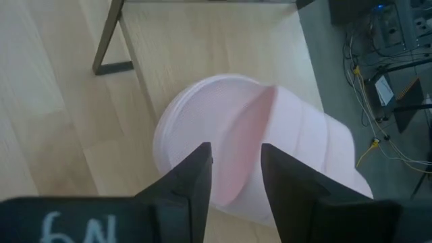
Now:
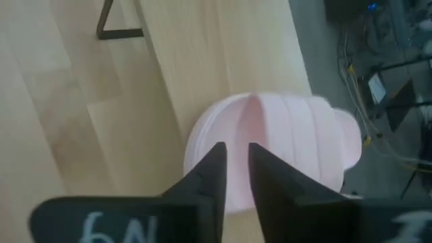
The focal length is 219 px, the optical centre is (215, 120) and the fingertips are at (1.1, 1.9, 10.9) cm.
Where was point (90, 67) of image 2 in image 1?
[86, 107]
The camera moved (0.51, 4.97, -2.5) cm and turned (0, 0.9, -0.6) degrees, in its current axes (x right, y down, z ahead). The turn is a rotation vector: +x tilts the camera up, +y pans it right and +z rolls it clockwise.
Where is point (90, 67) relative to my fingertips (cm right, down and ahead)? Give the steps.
Same point in image 1: (86, 107)
Lens distortion: small
Without the rotation = (86, 107) rotated by (0, -0.9, 0.6) degrees = (81, 105)
Parallax in y = 105 - 67 = 38 px
Pixels from centre = 105 - 120 = -15 px
Depth = (focal length * move down - pixels from centre * move ahead) / parallax = (219 * 4.97 - (-15) * (-2.5)) / 38 = (1088.43 - 37.5) / 38 = 1050.93 / 38 = 27.7 cm
Right of the camera = (x - centre x) * depth / focal length = (90 - 215) * 27.7 / 219 = -15.8 cm
Down from the camera = (y - centre y) * depth / focal length = (67 - 120) * 27.7 / 219 = -6.7 cm
From the fingertips = (right, down, depth) - fingertips = (-15.8, -6.7, 27.7) - (1.1, 1.9, 10.9) = (-16.9, -8.6, 16.8) cm
Would closing now pinch that exact spot? no
